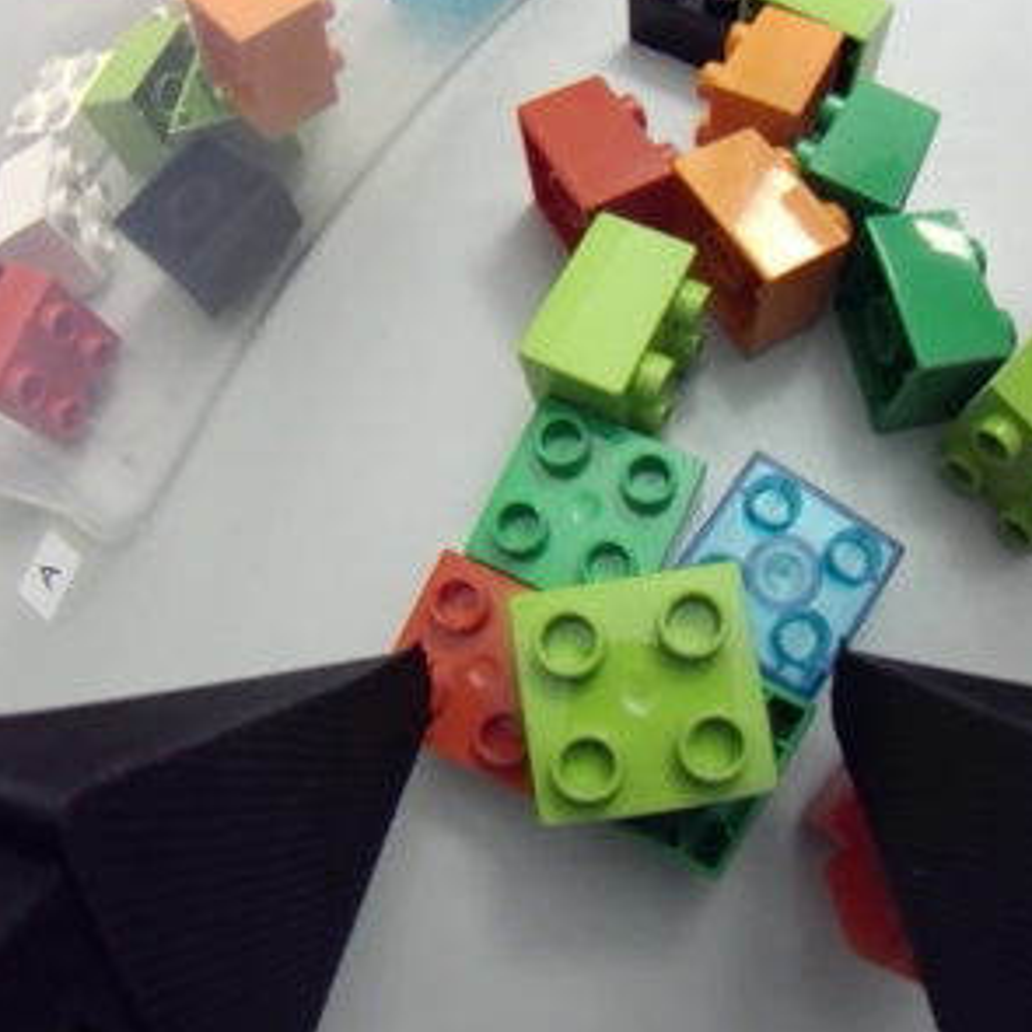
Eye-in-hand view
If the lime green brick near (634, 645) and the orange brick near (260, 12) traded places, would the orange brick near (260, 12) end up to the left or right of the lime green brick near (634, 645)?
right
Say someone nudges the orange brick near (260, 12) straight toward the middle of the picture. Would it slide right or left?
right
If you index the photo as a matrix with rows counted from the top, does the lime green brick near (634, 645) sit in a later row than the orange brick near (260, 12)?
yes
